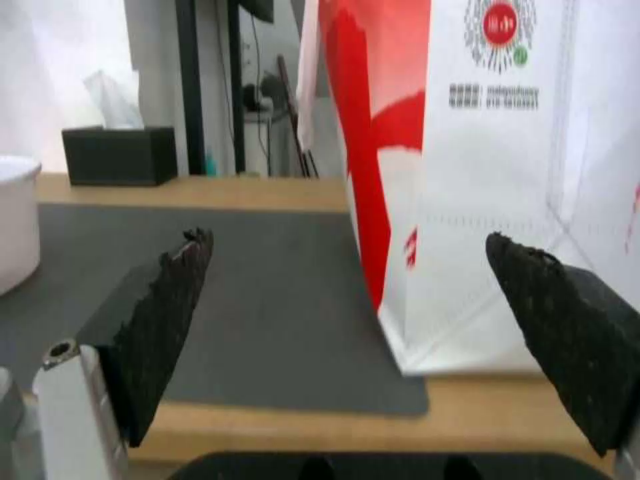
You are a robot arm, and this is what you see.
Roughly how far is the spot at (139, 293) from the spot at (293, 296) in the actual scene?
Options: 2.8 inches | 5.6 inches | 22.7 inches | 11.3 inches
11.3 inches
Roughly how far is the spot at (366, 313) from the spot at (472, 327) in the actual scene?
Options: 11.2 inches | 4.6 inches | 7.2 inches
4.6 inches
Roughly how far is the spot at (499, 78) from the spot at (282, 45) in the actual scene?
Options: 110.1 inches | 173.6 inches
110.1 inches
Tell me which of the spot at (472, 327) and the spot at (139, 293) sits nearer to the lens.
Options: the spot at (472, 327) | the spot at (139, 293)
the spot at (139, 293)
For my depth test, please say which of the spot at (293, 296) and the spot at (282, 45) is the farther object.
Options: the spot at (282, 45) | the spot at (293, 296)
the spot at (282, 45)
For this photo, is the spot at (589, 51) or the spot at (366, 313) closer to the camera?
Options: the spot at (366, 313) | the spot at (589, 51)
the spot at (589, 51)
Estimate the distance from the camera to the spot at (499, 78).
Options: 4.3 inches | 8.2 inches | 15.8 inches | 30.5 inches
8.2 inches
